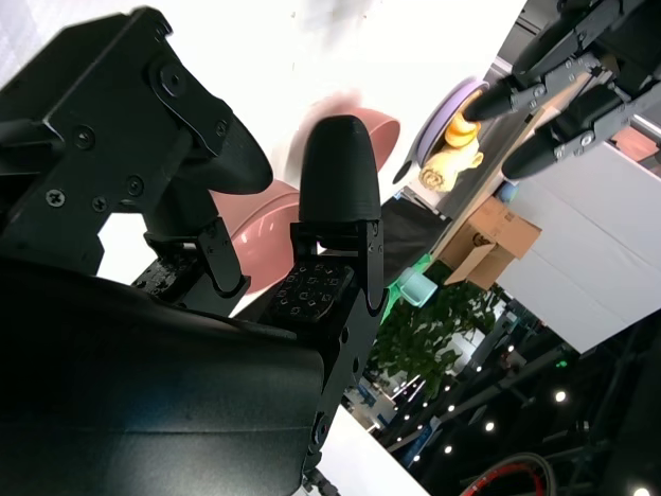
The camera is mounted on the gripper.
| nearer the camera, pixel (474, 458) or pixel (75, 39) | pixel (75, 39) |
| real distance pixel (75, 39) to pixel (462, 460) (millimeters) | 5802 |
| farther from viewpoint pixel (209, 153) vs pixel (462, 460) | pixel (462, 460) |
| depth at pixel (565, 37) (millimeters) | 239 |
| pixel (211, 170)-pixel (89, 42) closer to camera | pixel (89, 42) |
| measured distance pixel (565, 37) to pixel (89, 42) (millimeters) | 259 |
